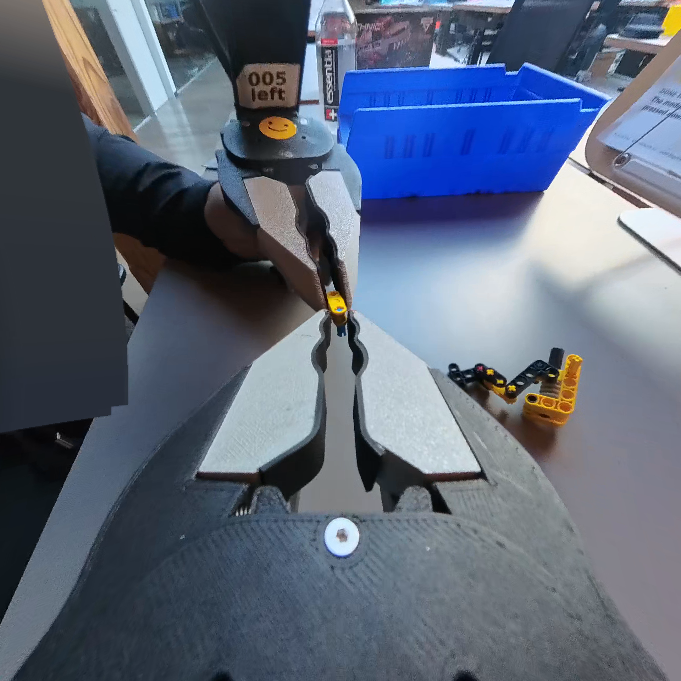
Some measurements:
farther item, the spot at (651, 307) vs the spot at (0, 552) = The spot at (651, 307)
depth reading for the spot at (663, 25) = 146.6 cm
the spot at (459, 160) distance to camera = 35.6 cm
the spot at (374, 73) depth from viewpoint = 43.8 cm
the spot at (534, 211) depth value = 36.5 cm
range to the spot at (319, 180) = 18.6 cm
